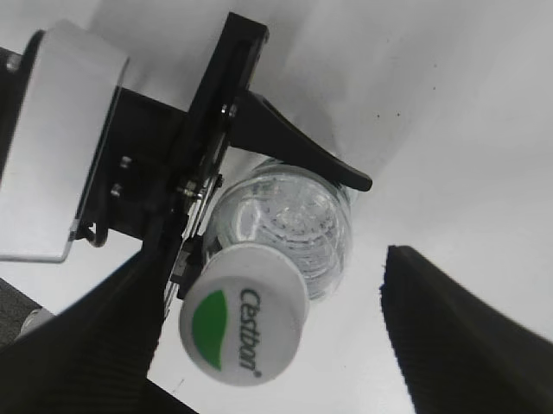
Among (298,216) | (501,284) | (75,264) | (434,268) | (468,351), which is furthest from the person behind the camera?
(75,264)

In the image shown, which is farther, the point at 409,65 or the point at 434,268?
the point at 409,65

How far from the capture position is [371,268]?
28.0 cm

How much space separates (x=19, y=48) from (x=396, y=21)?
0.248m

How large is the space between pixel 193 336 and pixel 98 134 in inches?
2.55

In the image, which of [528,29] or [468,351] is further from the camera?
[528,29]

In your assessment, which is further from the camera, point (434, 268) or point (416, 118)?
point (416, 118)

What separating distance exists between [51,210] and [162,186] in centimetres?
5.3

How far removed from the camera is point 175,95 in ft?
0.913

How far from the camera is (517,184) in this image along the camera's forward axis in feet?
0.832

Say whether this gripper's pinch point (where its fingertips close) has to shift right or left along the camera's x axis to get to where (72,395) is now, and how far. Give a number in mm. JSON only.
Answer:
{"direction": "left", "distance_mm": 33}

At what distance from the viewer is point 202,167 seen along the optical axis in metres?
0.196

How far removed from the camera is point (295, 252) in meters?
0.152

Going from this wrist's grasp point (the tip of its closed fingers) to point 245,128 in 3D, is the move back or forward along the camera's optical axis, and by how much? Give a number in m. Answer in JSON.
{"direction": "forward", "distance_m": 0.066}

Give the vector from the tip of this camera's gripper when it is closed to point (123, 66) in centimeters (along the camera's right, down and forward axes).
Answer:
(-4.5, -6.3, 0.7)

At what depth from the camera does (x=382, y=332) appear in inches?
11.34

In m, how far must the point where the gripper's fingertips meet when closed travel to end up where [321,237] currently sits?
0.042

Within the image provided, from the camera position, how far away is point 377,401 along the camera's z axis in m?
0.299

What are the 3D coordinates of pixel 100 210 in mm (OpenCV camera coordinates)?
(-77, 8, 183)

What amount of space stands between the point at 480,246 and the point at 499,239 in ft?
0.038

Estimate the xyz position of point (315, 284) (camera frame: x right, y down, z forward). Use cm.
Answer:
(1.3, 3.4, 15.5)

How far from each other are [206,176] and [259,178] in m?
0.039

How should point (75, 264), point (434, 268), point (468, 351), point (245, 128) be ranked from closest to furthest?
point (468, 351) → point (434, 268) → point (245, 128) → point (75, 264)

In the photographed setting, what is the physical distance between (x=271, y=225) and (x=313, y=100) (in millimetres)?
132

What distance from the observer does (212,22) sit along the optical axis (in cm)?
26.5

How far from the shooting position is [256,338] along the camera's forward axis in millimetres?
101

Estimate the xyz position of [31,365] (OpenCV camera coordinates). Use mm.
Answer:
(-39, 28, 68)
